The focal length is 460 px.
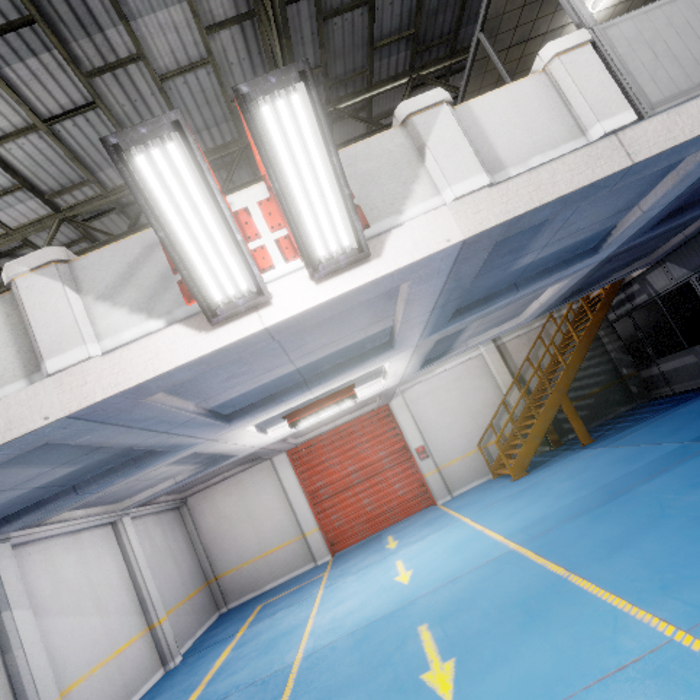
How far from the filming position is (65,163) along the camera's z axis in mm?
8567

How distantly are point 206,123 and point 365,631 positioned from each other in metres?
9.25

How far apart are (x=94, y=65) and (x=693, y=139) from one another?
794 cm

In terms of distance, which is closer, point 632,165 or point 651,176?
point 632,165

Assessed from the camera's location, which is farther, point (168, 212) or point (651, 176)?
point (651, 176)

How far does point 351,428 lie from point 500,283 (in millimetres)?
9395

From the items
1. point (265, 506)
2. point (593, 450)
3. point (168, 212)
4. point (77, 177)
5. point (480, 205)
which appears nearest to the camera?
point (168, 212)

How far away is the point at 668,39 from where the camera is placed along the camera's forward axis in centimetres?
504

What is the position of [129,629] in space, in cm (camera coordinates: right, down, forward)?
(-475, 608, 989)

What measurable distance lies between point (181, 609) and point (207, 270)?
462 inches

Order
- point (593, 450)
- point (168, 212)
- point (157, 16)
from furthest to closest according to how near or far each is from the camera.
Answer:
point (593, 450), point (157, 16), point (168, 212)

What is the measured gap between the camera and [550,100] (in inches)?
196

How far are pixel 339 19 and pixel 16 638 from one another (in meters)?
11.2

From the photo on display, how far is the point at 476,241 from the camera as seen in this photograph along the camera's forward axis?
4.70m

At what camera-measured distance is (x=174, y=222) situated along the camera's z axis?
383 centimetres

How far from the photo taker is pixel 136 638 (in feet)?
32.7

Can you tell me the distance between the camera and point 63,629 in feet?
26.9

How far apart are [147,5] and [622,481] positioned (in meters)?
10.5

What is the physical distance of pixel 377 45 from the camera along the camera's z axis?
904cm

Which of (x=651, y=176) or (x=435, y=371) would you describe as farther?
(x=435, y=371)

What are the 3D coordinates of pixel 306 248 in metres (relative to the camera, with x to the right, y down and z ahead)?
(-0.38, -0.90, 4.28)

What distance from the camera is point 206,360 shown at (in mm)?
4451

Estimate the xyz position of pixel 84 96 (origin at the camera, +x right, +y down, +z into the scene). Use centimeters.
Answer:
(-406, -387, 764)
